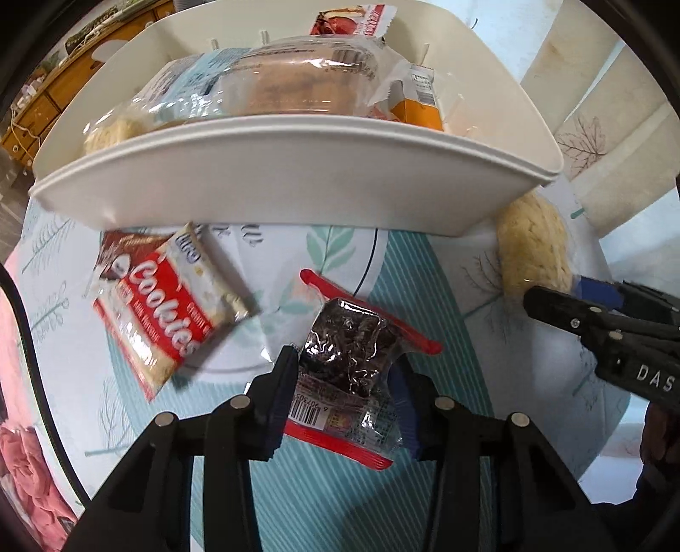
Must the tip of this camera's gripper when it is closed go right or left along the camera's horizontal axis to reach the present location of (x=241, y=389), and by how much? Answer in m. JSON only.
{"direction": "left", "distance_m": 0.051}

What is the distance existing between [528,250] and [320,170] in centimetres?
12.0

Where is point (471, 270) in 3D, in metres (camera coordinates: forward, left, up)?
(0.147, -0.082, 0.010)

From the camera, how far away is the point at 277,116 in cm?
6.0

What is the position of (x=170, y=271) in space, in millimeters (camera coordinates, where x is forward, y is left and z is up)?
(118, 89, 8)

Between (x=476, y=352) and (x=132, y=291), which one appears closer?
(x=132, y=291)

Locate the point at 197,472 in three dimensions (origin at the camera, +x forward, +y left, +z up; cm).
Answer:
(10.7, 8.2, -10.8)

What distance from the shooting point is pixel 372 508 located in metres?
0.111

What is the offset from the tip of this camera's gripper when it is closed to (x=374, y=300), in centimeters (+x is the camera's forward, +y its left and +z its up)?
(0.8, -2.0, 2.8)

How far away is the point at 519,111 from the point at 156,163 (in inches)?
6.73

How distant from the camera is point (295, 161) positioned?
8.0 centimetres

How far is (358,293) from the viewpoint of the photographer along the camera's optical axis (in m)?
0.139

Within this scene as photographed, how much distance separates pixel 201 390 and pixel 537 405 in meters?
0.216

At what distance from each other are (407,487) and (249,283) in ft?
0.488

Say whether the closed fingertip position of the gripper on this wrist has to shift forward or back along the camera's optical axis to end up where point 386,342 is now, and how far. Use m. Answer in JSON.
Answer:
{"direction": "back", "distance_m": 0.025}

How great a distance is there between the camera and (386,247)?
0.146 metres

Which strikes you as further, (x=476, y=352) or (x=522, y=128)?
(x=476, y=352)

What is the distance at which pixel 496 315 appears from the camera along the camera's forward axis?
0.465 ft

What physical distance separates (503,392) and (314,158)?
16.4cm

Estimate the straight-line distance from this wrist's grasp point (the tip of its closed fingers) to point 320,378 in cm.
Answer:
2.7

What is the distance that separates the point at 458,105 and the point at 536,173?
134mm

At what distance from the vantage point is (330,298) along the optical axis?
0.431 feet

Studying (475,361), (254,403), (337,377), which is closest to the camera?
(254,403)

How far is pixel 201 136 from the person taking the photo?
2.44 inches

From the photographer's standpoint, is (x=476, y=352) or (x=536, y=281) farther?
(x=476, y=352)

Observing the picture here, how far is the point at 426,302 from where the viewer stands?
0.140 m

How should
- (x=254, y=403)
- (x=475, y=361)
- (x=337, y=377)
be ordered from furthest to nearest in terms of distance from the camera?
(x=475, y=361), (x=337, y=377), (x=254, y=403)
